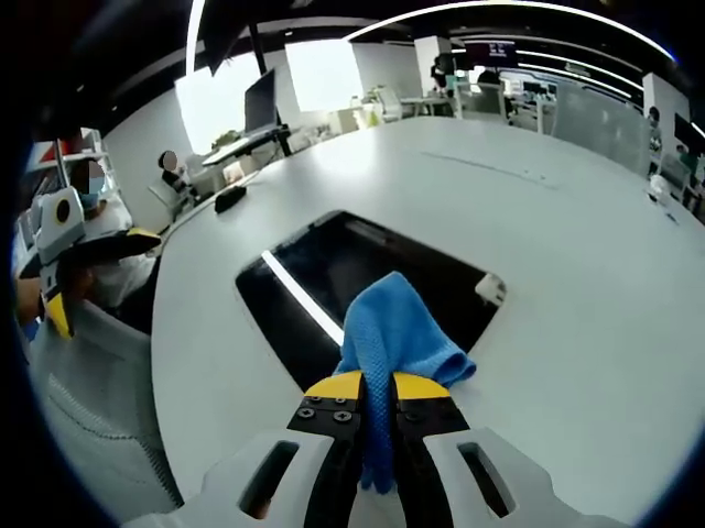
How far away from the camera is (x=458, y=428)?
0.205 ft

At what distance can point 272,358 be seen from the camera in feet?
0.507

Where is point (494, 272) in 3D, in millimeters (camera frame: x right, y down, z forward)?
(106, 3, 177)

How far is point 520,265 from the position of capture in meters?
0.176

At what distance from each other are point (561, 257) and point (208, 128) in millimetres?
4730

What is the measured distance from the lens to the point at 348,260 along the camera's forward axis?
0.215 m

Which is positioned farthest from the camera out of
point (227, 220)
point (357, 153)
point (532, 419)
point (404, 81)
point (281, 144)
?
point (404, 81)

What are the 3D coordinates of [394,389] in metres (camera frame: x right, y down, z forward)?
(0.012, 0.054, 0.094)

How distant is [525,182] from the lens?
0.295m

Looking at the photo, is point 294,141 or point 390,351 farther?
point 294,141

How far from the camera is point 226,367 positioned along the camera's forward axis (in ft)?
0.495

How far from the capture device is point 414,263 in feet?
0.637

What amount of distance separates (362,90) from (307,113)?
1.437 meters

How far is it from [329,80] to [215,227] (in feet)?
17.160

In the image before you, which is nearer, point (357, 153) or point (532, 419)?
point (532, 419)

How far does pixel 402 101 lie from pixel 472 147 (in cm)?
345.4

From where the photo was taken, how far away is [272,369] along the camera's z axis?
0.147m
